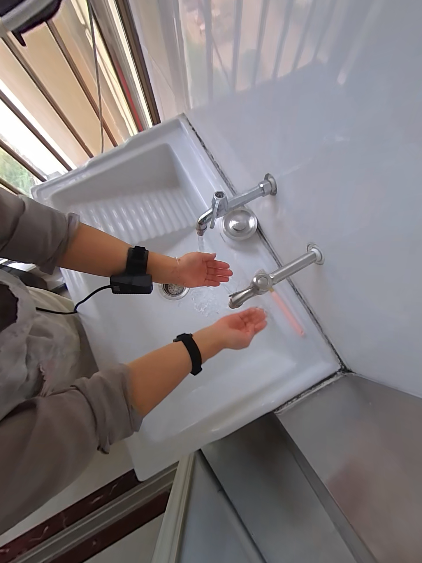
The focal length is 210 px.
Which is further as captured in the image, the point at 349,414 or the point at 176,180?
the point at 176,180

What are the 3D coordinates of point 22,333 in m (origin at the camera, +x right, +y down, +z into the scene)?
(-0.249, 0.068, 0.275)

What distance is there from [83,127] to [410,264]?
118.8 centimetres

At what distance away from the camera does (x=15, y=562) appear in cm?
111.8

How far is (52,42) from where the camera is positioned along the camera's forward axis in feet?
1.949

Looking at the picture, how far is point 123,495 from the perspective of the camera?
1.164 meters

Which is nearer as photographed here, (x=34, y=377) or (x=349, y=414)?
(x=34, y=377)

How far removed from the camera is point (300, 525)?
450 mm

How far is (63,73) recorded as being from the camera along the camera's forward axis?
67.5 centimetres

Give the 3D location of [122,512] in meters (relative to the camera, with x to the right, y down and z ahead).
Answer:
(-0.485, 1.267, 1.146)

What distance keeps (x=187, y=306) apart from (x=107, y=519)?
138.6 centimetres

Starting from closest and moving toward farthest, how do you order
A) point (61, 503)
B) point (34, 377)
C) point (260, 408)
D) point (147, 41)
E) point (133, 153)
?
1. point (34, 377)
2. point (260, 408)
3. point (133, 153)
4. point (147, 41)
5. point (61, 503)

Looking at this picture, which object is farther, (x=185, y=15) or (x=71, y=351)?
(x=185, y=15)

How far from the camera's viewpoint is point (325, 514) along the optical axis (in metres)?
0.444

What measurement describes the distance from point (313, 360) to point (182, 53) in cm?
108.3

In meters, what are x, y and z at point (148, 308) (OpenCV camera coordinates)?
(-0.204, 0.089, 0.684)

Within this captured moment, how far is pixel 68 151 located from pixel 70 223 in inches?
28.73

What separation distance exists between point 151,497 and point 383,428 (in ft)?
4.315

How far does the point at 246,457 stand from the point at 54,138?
4.427 feet

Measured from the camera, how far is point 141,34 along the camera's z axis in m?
0.717

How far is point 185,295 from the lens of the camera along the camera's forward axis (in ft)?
2.362

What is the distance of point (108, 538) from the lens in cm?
113.3

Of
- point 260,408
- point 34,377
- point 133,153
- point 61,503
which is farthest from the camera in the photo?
point 61,503
